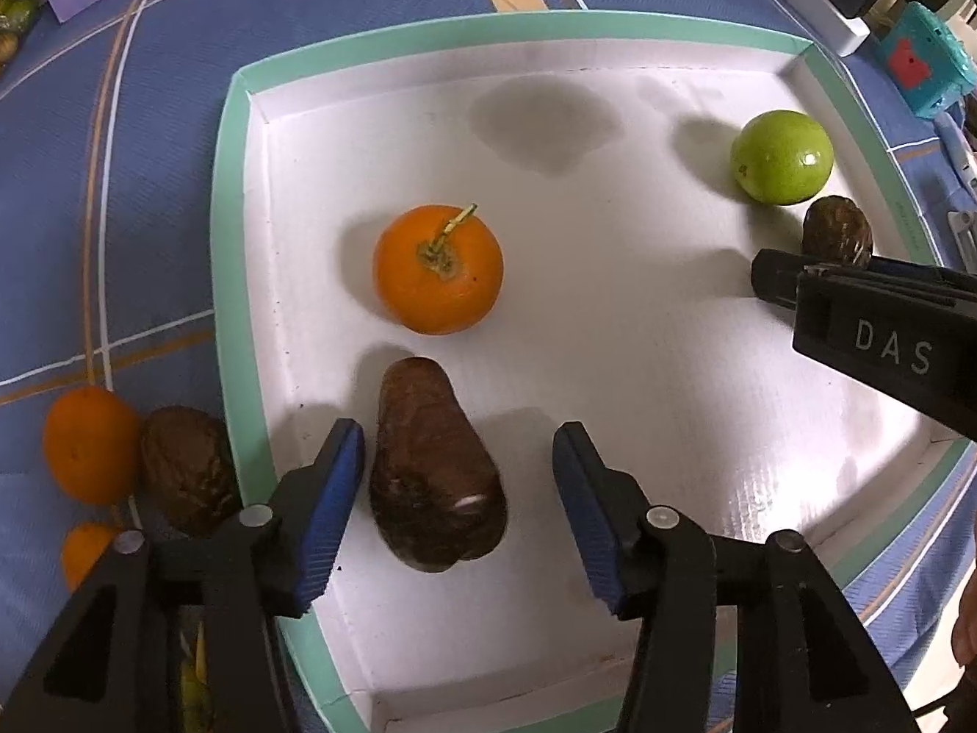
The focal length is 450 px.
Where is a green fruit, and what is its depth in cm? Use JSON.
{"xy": [783, 156], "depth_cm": 12.5}
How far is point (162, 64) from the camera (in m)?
0.17
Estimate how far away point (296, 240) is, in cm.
14.1
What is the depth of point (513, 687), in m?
0.10
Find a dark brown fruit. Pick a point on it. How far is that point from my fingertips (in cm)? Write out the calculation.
Where the fingertips would meet: pixel (452, 426), depth ≈ 13.1 cm
Dark brown fruit: pixel (436, 494), depth ≈ 9.2 cm
Ahead = object depth - fingertip depth = 9.2 - 13.1 = -3.9 cm
Right of the fingertips ≈ -0.3 cm
Down from the fingertips ≈ 0.5 cm
Total distance = sqrt(ahead^2 + right^2 + down^2) = sqrt((-3.9)^2 + (-0.3)^2 + 0.5^2) = 3.9 cm
